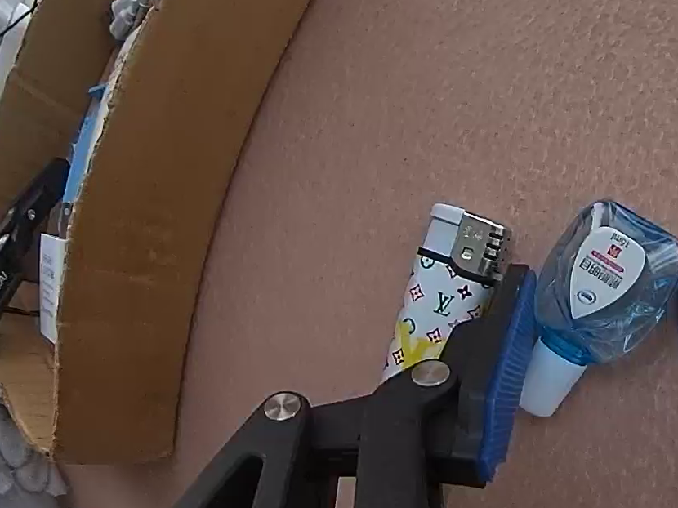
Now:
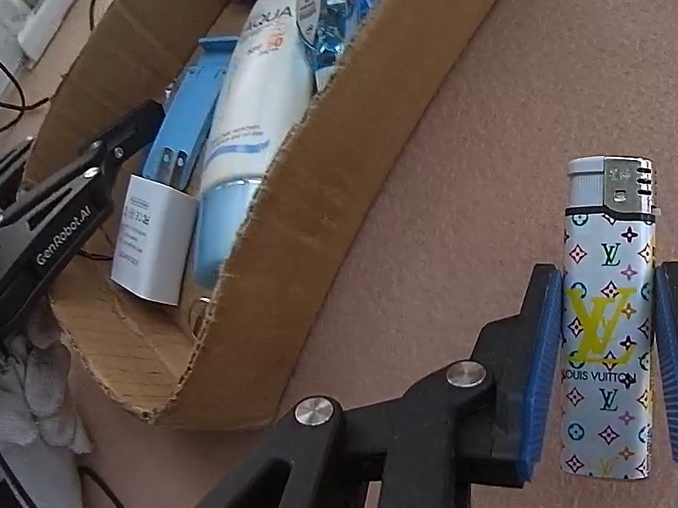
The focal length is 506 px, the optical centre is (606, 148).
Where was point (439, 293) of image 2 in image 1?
[273, 317]
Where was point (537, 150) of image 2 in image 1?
[348, 150]
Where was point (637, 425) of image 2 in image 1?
hidden
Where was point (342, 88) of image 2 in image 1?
[120, 130]
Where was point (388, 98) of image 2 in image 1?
[185, 125]
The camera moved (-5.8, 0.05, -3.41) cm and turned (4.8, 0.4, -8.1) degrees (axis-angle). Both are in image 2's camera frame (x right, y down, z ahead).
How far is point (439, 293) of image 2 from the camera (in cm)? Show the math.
In image 1: (273, 317)
Lens distortion: too large to triangulate
Estimated depth ≈ 15.7 cm
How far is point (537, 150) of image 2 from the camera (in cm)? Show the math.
In image 1: (348, 150)
Lens distortion: too large to triangulate
Estimated depth ≈ 17.8 cm
